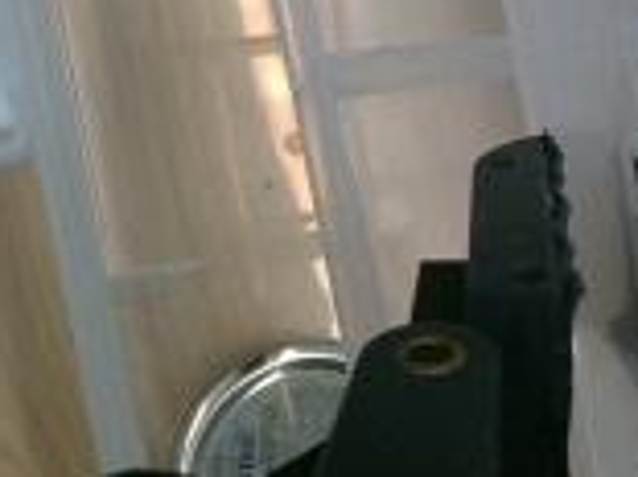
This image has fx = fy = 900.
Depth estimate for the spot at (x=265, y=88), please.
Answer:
27.4 cm
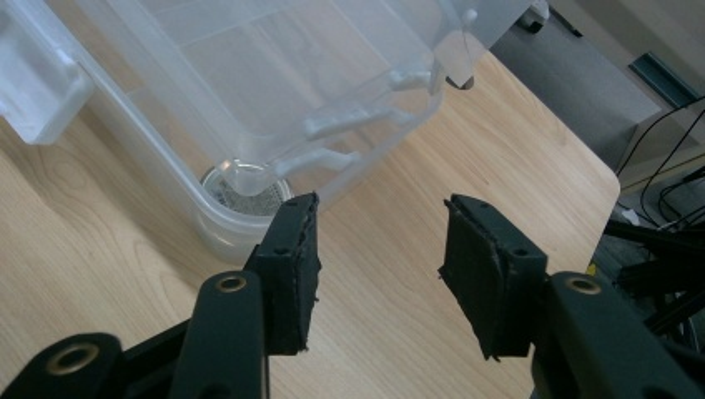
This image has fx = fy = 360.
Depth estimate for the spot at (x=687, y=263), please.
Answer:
109.2 cm
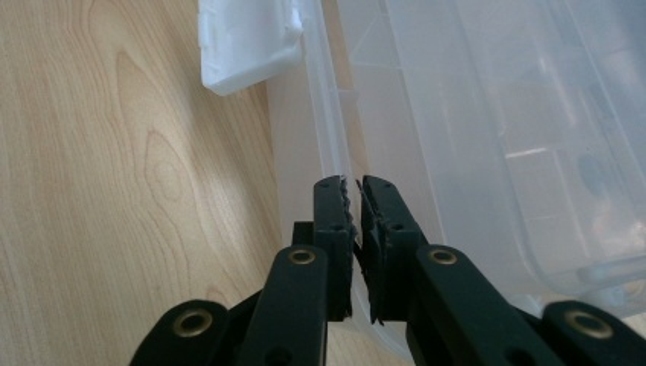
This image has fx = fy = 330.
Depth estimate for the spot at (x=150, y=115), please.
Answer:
19.7 cm
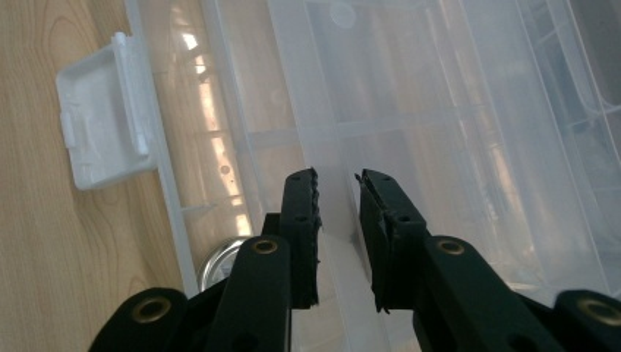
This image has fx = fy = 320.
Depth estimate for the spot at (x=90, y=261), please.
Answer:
21.0 cm
